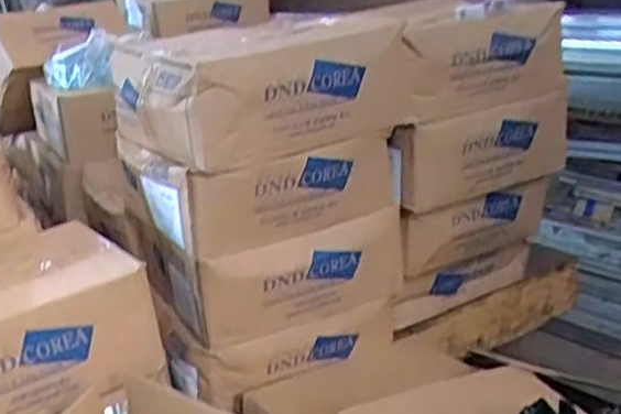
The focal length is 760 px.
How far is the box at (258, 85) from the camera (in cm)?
108.1
